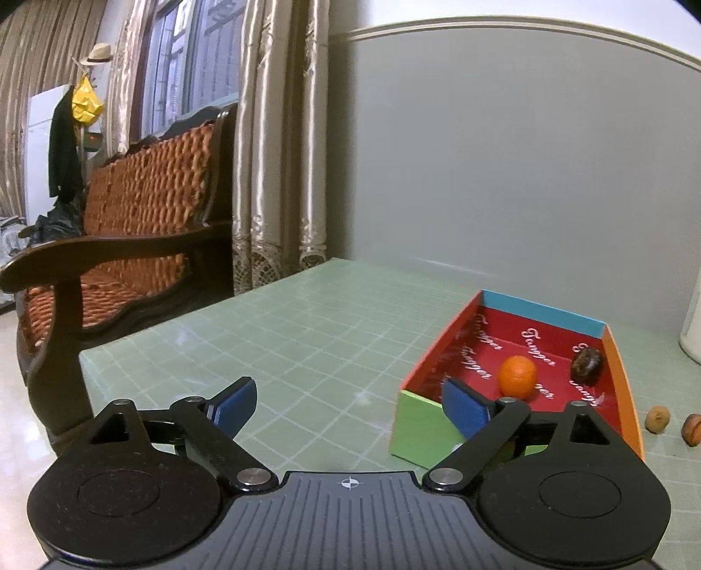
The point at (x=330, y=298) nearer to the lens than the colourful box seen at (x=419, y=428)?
No

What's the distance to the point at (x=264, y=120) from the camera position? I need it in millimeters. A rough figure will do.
Approximately 579 mm

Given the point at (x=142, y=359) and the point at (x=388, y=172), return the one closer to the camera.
The point at (x=142, y=359)

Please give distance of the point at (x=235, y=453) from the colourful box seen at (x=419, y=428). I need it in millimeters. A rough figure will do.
Approximately 143 mm

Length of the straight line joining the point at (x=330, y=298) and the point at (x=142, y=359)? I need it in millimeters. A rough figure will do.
Approximately 273 mm

